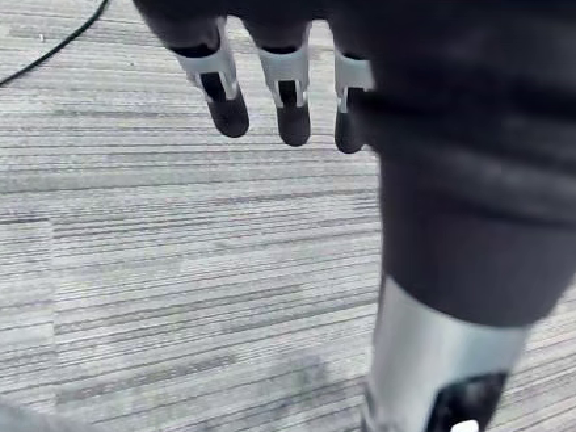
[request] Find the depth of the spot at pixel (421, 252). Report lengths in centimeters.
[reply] 7.0 cm.
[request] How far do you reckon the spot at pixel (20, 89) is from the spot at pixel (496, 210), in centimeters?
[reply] 61.2 cm.
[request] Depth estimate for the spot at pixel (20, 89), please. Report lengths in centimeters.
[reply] 53.2 cm.
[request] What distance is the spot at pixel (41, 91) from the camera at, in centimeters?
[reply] 53.6 cm.
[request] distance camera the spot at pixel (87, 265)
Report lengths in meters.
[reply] 0.478 m.
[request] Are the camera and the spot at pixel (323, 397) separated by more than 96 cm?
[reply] Nope.
